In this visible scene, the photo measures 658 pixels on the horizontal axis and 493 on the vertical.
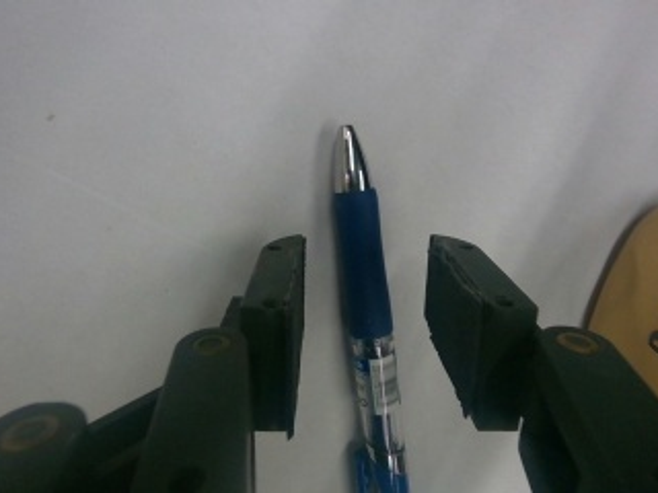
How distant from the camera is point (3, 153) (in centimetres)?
9.3

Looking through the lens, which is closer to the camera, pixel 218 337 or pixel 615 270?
pixel 218 337

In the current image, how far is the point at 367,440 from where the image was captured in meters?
0.125

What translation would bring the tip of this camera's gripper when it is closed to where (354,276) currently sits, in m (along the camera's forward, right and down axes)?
(0.000, -0.002, 0.001)

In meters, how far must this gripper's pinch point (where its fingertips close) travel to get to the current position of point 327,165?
0.029

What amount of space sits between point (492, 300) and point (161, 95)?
83mm

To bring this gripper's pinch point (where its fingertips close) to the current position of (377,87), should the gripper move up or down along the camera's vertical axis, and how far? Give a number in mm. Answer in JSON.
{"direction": "up", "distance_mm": 48}

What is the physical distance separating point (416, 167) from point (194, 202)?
0.197ft

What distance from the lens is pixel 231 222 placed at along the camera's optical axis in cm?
11.0

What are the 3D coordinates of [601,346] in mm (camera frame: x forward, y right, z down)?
(66, 40, 15)

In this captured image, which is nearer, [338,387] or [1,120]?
[1,120]

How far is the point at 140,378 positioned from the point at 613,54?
0.168m

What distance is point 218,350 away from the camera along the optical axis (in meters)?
0.067

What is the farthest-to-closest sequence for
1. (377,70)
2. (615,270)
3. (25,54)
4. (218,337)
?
(615,270) → (377,70) → (25,54) → (218,337)

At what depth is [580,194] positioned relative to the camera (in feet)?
0.470

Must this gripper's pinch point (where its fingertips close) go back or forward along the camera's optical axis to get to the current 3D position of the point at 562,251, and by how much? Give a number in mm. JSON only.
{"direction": "forward", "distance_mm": 32}

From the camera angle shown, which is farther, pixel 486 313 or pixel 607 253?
pixel 607 253

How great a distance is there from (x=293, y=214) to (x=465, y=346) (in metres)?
0.056

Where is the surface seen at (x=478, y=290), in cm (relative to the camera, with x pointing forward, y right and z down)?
(7.5, 2.5, 0.7)

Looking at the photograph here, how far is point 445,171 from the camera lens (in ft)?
0.417

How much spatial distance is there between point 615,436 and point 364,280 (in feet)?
0.224

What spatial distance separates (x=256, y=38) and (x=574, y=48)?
97 mm

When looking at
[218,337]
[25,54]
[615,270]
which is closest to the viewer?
[218,337]

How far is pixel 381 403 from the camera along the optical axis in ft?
0.390

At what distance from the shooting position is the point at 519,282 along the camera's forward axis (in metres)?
0.140

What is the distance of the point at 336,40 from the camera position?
112 mm

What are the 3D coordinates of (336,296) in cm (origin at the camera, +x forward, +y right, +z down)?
(12.1, 0.2, 1.4)
